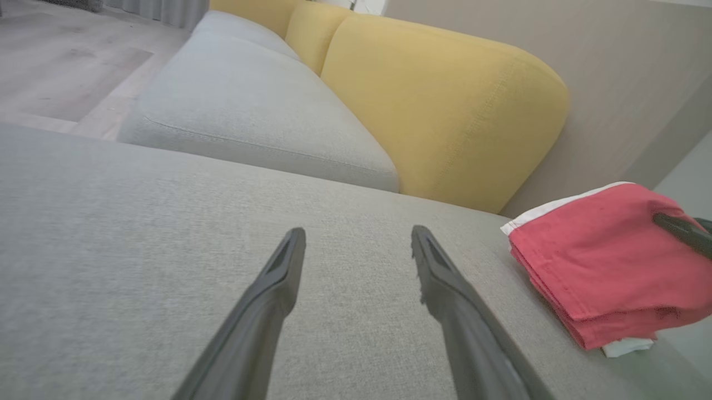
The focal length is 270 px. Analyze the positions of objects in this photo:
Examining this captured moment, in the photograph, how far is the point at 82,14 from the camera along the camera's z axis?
190.4cm

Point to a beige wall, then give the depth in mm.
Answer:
[612, 67], 611 mm

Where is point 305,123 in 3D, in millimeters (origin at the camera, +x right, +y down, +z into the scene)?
(-109, -195, 591)

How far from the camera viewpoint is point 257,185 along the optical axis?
1.013ft

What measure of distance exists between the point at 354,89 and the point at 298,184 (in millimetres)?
828

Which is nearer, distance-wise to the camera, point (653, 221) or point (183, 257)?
point (183, 257)

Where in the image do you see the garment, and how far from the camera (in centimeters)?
[600, 267], 27.5 centimeters

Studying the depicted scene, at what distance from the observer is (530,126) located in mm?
602

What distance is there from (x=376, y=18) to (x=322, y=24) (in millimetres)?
498

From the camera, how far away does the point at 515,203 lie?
2.554 ft

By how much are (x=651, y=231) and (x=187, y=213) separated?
438 millimetres

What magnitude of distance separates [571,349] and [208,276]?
350 mm

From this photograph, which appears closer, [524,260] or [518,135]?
[524,260]

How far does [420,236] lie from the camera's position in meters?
0.096

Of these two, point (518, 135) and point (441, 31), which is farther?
point (441, 31)

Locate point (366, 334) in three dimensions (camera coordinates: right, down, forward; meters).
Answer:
(0.007, 0.088, 0.193)

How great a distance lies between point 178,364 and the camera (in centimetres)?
13.7

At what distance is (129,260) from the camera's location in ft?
0.564

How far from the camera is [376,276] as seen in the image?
0.805 feet
